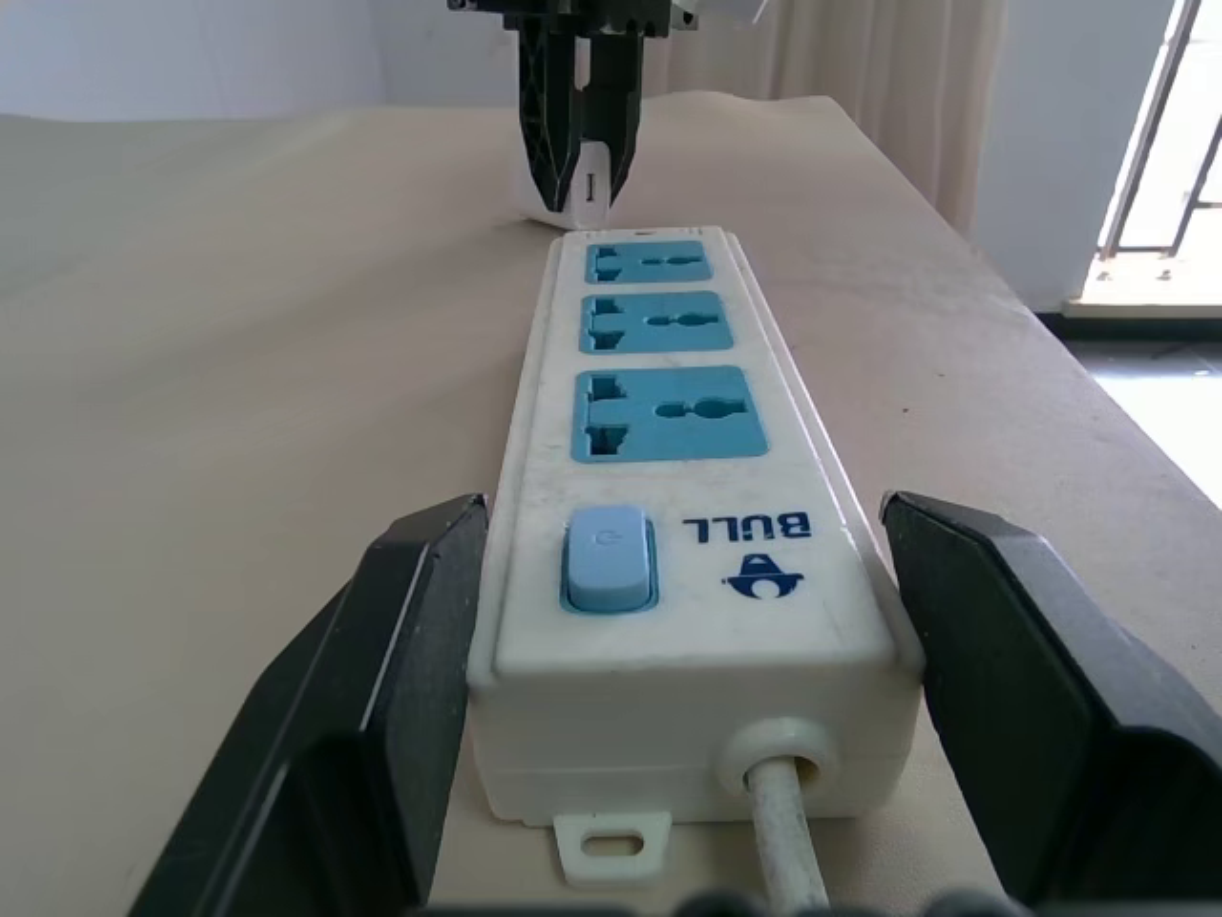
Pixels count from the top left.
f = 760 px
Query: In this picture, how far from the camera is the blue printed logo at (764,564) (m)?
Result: 0.102 m
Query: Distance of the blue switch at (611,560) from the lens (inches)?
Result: 3.9 in
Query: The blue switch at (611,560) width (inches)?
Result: 0.5 in
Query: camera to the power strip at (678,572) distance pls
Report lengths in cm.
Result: 10.1 cm
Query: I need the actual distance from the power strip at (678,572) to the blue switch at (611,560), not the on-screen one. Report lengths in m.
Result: 0.010 m
